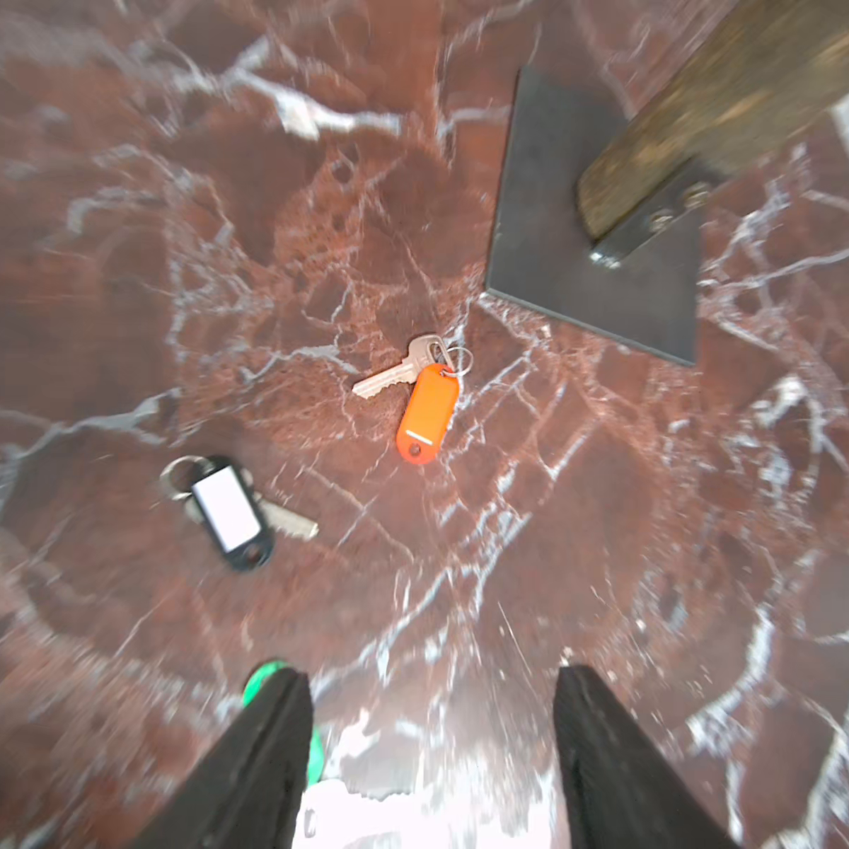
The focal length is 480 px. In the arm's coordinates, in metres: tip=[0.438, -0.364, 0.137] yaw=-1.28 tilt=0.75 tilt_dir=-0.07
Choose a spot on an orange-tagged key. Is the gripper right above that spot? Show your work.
Orange-tagged key: at (426, 412)
Where the gripper would land: (343, 606)
Offset right in the picture ≈ 0.036 m
Offset up in the picture ≈ 0.084 m
Picture right, in the arm's axes = (cos(yaw), sin(yaw)) = (cos(-1.28), sin(-1.28)) = (0.287, -0.958)
Picture up, in the arm's axes = (-sin(yaw), cos(yaw)) = (0.958, 0.287)
Move = offset right · picture right + offset up · picture up = 0.036 · (0.287, -0.958) + 0.084 · (0.958, 0.287) = (0.091, -0.010) m
Target = tip + move = (0.438, -0.364) + (0.091, -0.010) = (0.529, -0.374) m
Distance to move = √(0.091² + (-0.010)²) = 0.092 m
Lined up (within 0.02 m)? 0.092 ≥ 0.02, so no
